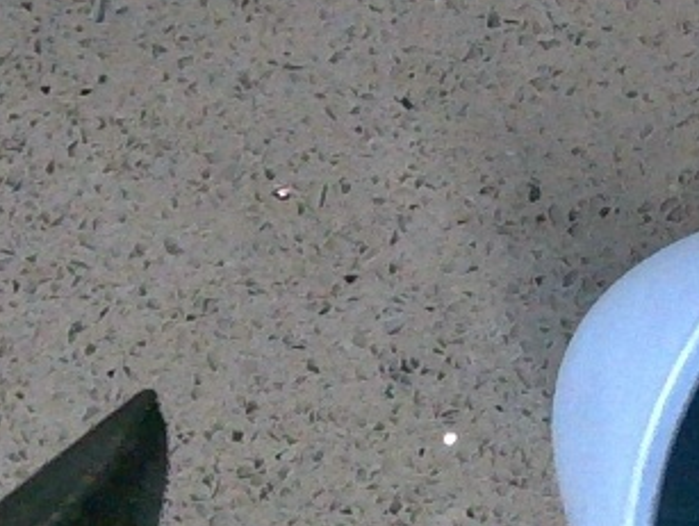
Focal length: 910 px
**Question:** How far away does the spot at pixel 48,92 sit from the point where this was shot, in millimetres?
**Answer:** roughly 187 mm

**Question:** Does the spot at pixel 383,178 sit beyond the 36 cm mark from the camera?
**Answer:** no

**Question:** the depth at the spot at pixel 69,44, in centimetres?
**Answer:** roughly 18.7 cm

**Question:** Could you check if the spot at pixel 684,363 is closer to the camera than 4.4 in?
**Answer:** yes

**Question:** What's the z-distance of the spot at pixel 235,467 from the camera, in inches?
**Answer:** roughly 7.2 in

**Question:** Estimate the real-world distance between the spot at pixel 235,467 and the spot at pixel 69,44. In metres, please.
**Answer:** roughly 0.091 m

